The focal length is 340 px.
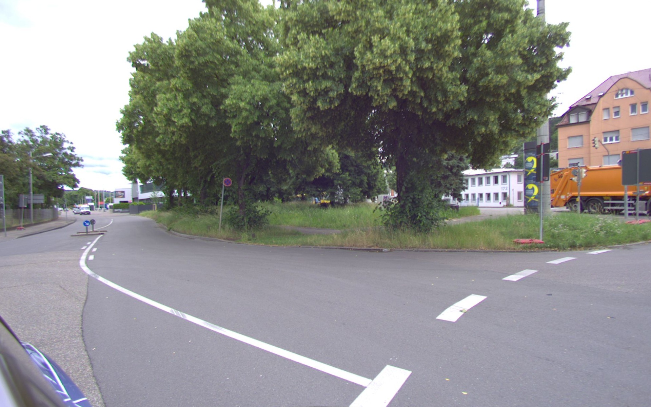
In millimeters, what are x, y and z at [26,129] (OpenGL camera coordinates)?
(-48284, 11642, -55493)

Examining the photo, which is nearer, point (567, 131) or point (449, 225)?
point (449, 225)

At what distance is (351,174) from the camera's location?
3239 cm

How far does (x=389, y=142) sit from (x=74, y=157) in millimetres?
61816

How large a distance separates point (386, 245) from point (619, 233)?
8.95 metres

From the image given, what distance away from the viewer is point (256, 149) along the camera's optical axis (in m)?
19.7

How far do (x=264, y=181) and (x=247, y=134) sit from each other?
413 centimetres

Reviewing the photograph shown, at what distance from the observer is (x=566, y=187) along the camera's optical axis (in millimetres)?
25528

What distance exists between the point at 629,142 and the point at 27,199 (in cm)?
7509

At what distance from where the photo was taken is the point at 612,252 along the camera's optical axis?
9841 mm

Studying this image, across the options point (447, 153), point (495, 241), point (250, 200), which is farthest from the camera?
point (250, 200)

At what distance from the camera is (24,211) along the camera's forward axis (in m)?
41.8

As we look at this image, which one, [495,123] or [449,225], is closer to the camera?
[495,123]

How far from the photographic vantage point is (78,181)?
56.0 metres

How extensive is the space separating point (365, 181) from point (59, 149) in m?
54.0

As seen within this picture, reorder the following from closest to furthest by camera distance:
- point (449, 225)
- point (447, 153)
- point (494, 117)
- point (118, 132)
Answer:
point (494, 117) < point (449, 225) < point (447, 153) < point (118, 132)

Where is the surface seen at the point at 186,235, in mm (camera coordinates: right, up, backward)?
(-7989, -1907, -20182)

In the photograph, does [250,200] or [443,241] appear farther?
[250,200]

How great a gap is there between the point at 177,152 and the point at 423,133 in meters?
21.4

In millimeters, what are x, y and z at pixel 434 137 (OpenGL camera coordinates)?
(4466, 2458, -13209)

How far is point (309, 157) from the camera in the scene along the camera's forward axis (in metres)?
22.2

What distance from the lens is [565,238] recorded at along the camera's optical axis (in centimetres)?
1194

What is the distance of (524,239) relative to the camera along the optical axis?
1104 centimetres
